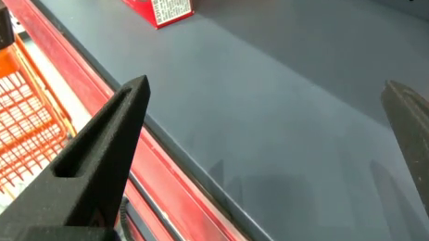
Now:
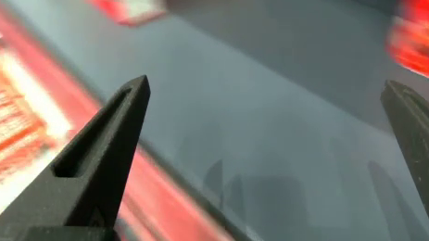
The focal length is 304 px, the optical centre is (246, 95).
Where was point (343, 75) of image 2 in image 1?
[379, 88]
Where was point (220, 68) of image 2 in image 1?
[247, 75]
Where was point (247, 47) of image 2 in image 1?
[276, 54]
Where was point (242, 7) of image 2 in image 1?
[271, 11]
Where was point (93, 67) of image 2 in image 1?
[116, 68]
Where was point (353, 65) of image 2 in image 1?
[390, 77]
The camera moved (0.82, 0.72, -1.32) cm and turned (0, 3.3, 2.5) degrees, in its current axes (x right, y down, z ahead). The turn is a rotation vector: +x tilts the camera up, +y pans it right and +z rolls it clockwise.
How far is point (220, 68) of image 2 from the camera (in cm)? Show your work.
Same point in image 1: (247, 75)
Lens distortion: small
With the camera's turn undone = (247, 75) rotated by (0, -3.3, -2.5) degrees = (229, 75)
Disparity in x = 229 - 220 = 9 px, too small to triangulate
Estimated depth ~ 25.7 cm
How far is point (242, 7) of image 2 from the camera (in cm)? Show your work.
Same point in image 1: (271, 11)
Lens distortion: small
With the camera's turn undone = (271, 11) rotated by (0, -3.3, -2.5) degrees = (250, 11)
Disparity in x = 250 - 242 = 8 px, too small to triangulate
Estimated depth ~ 33.3 cm
